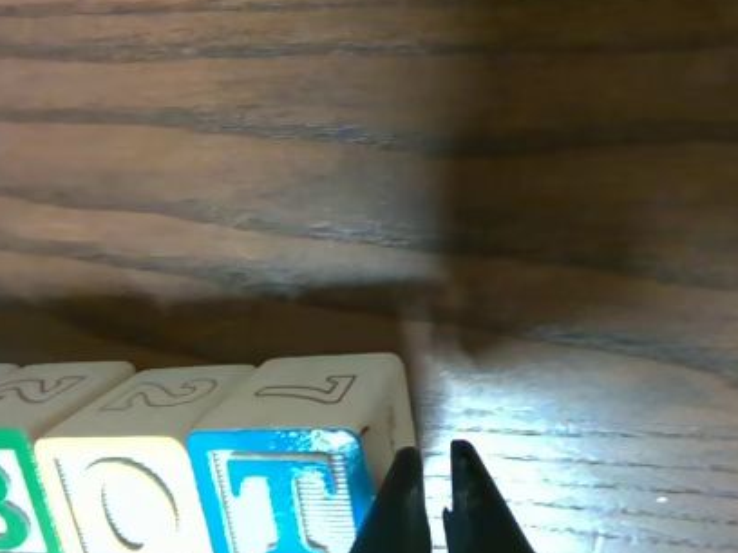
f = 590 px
the spot at pixel x=554, y=441 depth value - 4 inches
camera depth of the spot at pixel x=330, y=262 - 5 inches
the spot at pixel x=377, y=6 depth from viewpoint - 4 inches
the spot at pixel x=463, y=47 depth (from camera) - 4 inches
